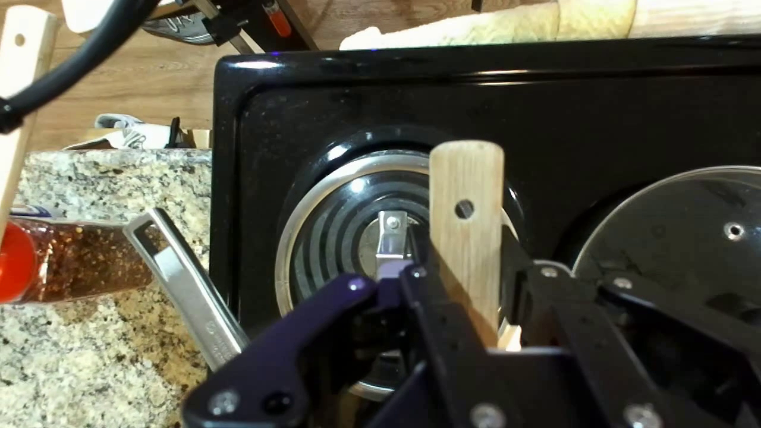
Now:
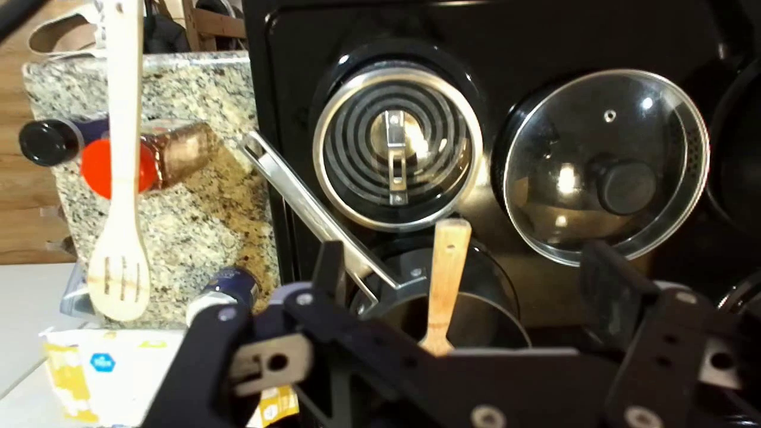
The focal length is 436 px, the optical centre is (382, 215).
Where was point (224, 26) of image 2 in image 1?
hidden
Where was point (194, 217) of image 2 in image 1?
[119, 357]
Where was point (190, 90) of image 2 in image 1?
[151, 188]
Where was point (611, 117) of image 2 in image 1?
[736, 234]
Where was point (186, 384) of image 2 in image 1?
on the gripper
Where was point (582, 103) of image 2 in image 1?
[681, 210]
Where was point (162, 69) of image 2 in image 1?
[123, 164]
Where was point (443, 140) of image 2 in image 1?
hidden
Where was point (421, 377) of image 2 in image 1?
on the gripper
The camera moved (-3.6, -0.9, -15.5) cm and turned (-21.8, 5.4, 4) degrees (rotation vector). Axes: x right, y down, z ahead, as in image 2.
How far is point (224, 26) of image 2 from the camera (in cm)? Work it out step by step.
In image 1: hidden, so can't triangulate
Depth by eye: about 110.1 cm
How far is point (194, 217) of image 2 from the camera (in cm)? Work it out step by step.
In image 1: (119, 357)
Lens distortion: small
Corrected for the turn = (119, 357) rotated by (21.8, -5.4, -4) degrees = (82, 209)
Parallax in x = 82 - 194 = -112 px
Pixels from centre = 82 - 382 = -300 px
Depth = (focal length * move right - pixels from centre * move ahead) / parallax = (436 * (-3.6) - (-300) * (-15.5)) / (-112) = (-1569.6 - 4650) / (-112) = -6219.6 / (-112) = 55.5 cm
